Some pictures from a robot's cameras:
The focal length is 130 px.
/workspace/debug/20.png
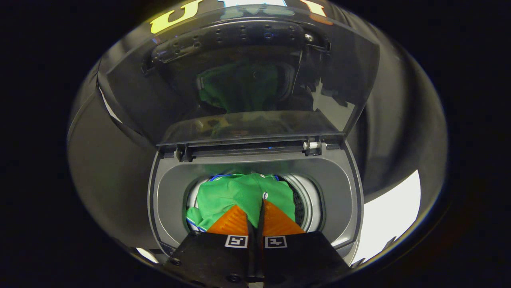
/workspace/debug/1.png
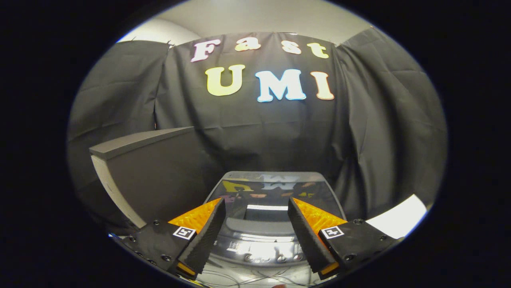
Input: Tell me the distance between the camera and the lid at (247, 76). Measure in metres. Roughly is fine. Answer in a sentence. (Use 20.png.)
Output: Measured from the camera, the lid at (247, 76) is 0.12 m away.
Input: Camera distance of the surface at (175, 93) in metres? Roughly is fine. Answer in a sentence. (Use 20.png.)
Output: The surface at (175, 93) sits 0.12 m from the camera.
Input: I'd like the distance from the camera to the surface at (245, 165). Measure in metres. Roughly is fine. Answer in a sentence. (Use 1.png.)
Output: The depth of the surface at (245, 165) is 0.96 m.
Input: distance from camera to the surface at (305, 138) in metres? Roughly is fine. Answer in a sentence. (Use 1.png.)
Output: The depth of the surface at (305, 138) is 0.92 m.
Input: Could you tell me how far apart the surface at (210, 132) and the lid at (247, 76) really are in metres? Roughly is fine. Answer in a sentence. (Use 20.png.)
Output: The actual distance between the surface at (210, 132) and the lid at (247, 76) is close to 0.11 m.
